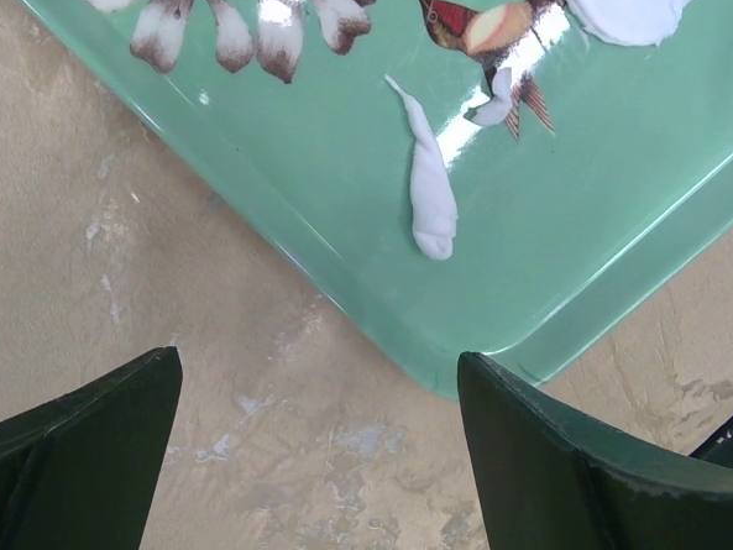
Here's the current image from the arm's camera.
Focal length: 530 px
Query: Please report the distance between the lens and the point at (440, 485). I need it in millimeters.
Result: 248
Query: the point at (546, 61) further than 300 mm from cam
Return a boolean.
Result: False
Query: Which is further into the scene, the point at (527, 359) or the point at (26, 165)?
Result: point at (527, 359)
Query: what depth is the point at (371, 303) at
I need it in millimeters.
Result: 203
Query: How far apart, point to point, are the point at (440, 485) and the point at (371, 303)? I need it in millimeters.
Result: 103
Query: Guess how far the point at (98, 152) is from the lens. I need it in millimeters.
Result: 166
